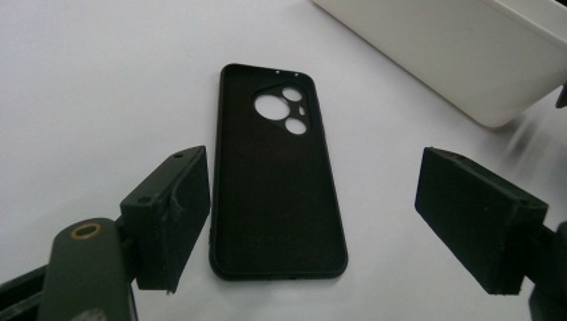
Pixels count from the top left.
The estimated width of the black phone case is 8.0 centimeters.
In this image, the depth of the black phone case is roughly 17.3 centimeters.
